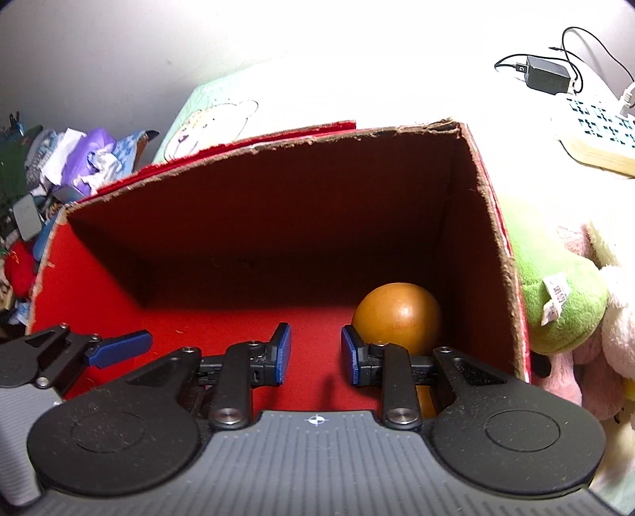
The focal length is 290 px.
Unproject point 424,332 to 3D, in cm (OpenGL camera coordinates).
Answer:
(5.9, -4.2, -15.4)

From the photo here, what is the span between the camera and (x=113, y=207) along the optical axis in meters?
0.177

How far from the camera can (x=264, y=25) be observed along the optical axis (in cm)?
38.3

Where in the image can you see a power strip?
(595, 131)

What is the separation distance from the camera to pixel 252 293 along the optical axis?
0.250m

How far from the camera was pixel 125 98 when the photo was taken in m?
0.492

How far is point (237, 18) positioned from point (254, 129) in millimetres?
241

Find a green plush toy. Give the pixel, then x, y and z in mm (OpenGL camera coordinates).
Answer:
(556, 294), at (103, -16, -97)

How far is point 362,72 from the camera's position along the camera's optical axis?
0.368 metres

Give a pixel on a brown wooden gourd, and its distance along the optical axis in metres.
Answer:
(397, 314), 0.159 metres

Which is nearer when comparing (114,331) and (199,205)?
(199,205)

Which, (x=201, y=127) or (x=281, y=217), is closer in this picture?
(x=281, y=217)

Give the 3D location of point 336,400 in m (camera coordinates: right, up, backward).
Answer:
(0.013, -0.104, -0.195)

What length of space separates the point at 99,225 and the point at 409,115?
13.34 inches

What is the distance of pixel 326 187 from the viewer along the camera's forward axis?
6.40 inches

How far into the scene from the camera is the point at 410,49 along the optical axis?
0.376m

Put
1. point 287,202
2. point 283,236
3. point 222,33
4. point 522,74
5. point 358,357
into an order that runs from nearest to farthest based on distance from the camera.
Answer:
point 358,357, point 287,202, point 283,236, point 522,74, point 222,33

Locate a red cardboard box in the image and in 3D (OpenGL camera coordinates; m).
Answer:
(278,222), at (-0.027, 0.023, -0.200)

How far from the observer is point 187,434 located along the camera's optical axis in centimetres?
4.7

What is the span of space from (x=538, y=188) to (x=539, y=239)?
154 millimetres

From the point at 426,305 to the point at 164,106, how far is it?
0.651 meters

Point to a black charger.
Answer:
(546, 74)
